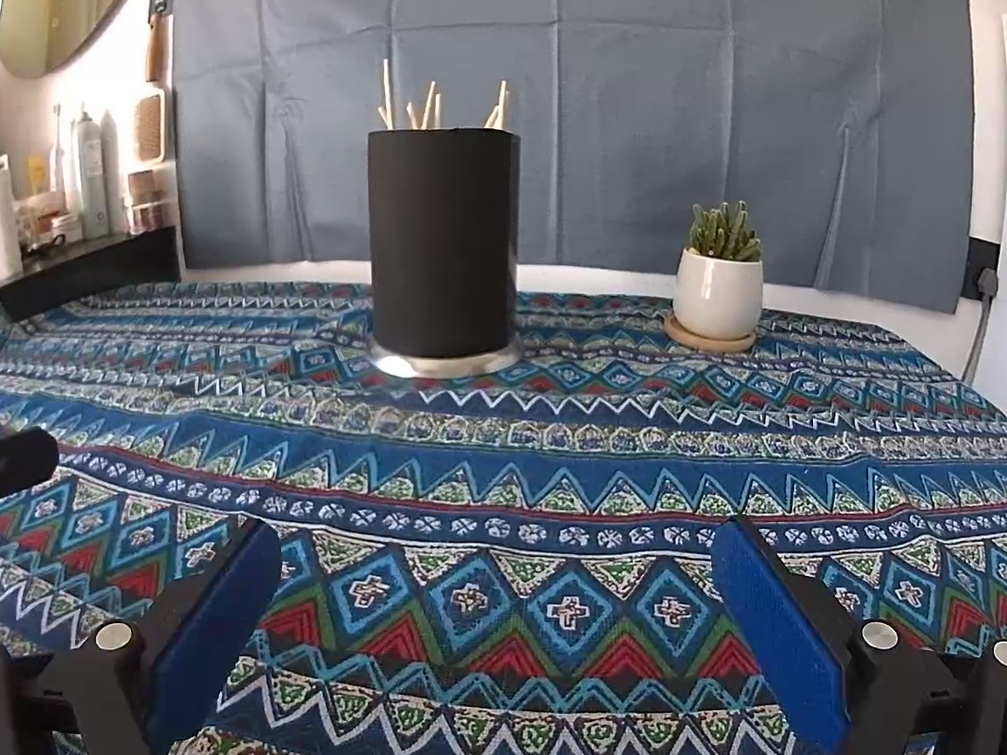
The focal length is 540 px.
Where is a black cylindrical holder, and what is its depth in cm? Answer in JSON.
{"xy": [444, 191], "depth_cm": 32.2}
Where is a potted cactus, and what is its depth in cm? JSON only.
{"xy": [720, 262], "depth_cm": 39.2}
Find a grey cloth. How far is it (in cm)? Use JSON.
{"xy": [697, 22], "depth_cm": 50.0}
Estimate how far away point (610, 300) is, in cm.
53.2
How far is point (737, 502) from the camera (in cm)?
22.9
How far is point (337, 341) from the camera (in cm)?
41.3
